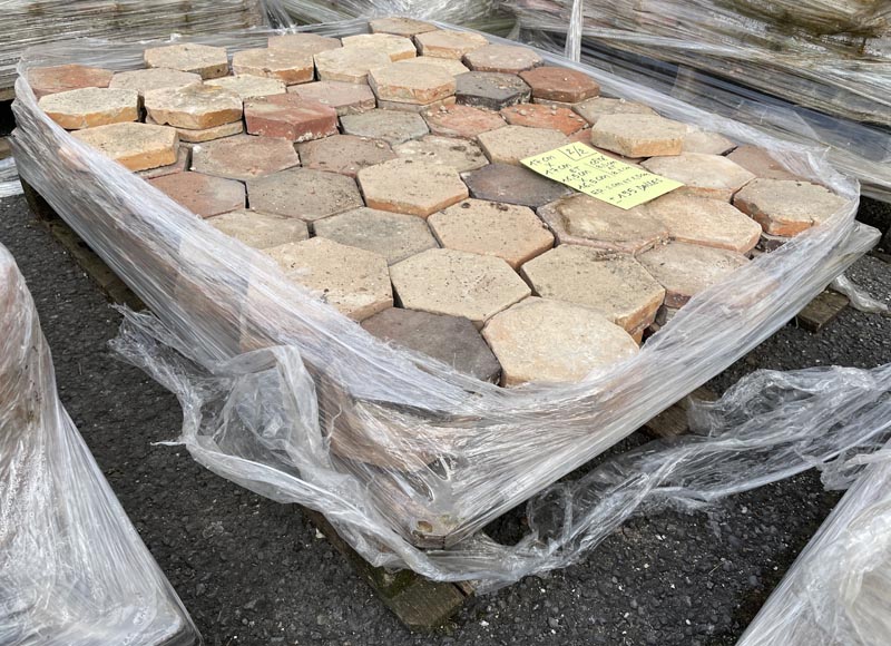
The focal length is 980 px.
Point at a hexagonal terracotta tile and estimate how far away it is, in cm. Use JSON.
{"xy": [554, 342], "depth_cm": 114.7}
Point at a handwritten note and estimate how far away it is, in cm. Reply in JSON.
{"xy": [600, 175], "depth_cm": 147.5}
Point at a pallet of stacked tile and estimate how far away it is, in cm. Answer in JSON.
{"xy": [421, 233], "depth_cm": 133.0}
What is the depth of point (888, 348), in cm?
171.7
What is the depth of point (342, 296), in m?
1.170
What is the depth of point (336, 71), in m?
1.739
